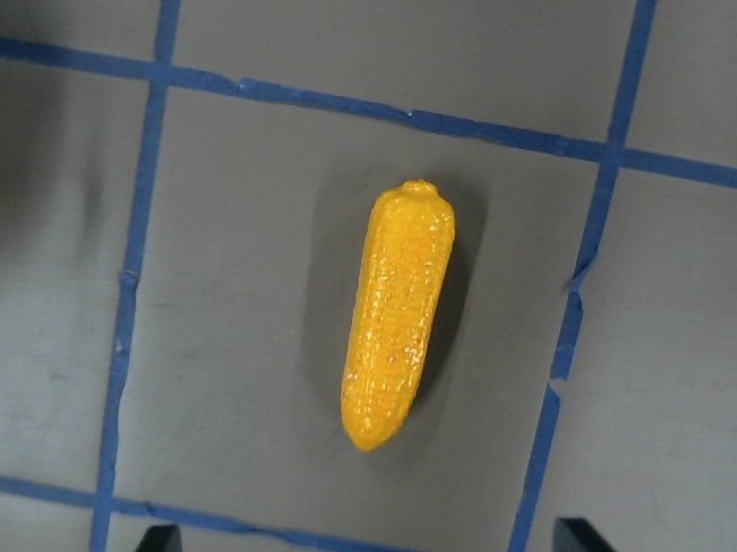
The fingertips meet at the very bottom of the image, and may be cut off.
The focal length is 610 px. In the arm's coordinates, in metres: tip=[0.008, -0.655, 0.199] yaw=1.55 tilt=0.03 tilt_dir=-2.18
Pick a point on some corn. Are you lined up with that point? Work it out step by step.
Corn: at (410, 237)
Going straight down, the gripper lands at: (349, 404)
Gap right in the image: about 0.029 m
Gap up in the image: about 0.082 m
Image right, in the arm's axes = (cos(yaw), sin(yaw)) = (cos(1.55), sin(1.55)) = (0.021, 1.000)
Image up, in the arm's axes = (-sin(yaw), cos(yaw)) = (-1.000, 0.021)
Move = gap right * image right + gap up * image up = 0.029 * (0.021, 1.000) + 0.082 * (-1.000, 0.021) = (-0.081, 0.031) m
Goal = tip + move = (0.008, -0.655) + (-0.081, 0.031) = (-0.073, -0.624) m
Distance to move = sqrt((-0.081)^2 + 0.031^2) = 0.087 m
Lined up (within 0.02 m)? 0.087 >= 0.02, so no
